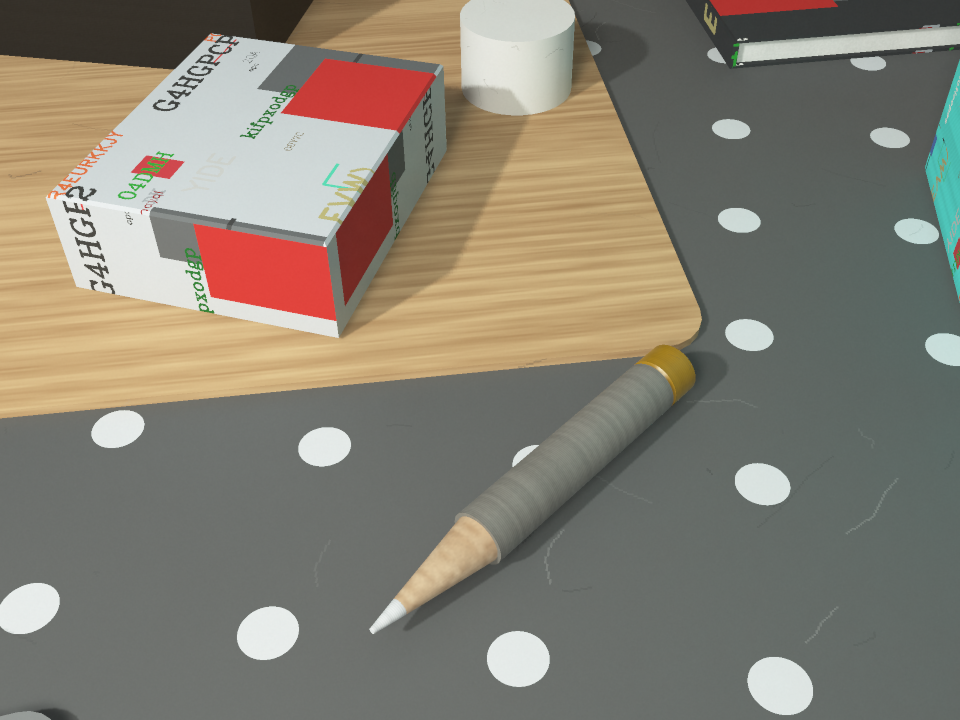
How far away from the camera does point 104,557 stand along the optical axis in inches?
8.43

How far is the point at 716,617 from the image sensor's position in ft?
0.66

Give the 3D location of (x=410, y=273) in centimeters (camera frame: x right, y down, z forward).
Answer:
(-1.8, -2.2, 27.5)

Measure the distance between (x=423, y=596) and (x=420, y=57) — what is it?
0.21 m

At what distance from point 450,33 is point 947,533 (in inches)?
9.32

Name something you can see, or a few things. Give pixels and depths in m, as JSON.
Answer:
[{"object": "box", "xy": [257, 182], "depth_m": 0.254}]

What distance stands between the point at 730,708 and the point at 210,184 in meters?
0.16

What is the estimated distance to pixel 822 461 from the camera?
230 mm

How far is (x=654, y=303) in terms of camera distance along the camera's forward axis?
265 mm

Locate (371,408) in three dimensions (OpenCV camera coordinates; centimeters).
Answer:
(-2.5, 1.1, 24.3)

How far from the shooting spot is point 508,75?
321mm

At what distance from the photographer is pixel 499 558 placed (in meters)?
0.21

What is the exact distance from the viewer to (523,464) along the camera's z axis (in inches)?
8.48

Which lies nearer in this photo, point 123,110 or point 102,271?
point 102,271

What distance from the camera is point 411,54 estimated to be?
359 mm

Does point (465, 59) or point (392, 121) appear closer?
point (392, 121)

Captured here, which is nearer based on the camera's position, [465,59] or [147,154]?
[147,154]

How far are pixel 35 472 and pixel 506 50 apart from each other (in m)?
0.18
